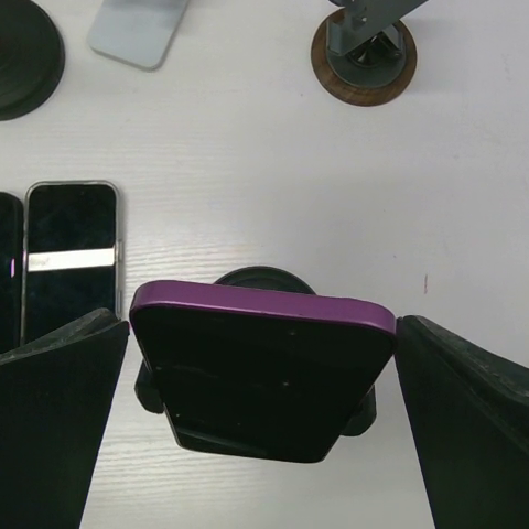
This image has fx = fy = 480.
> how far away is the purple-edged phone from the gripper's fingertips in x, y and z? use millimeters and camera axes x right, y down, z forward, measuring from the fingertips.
3, 9, -15
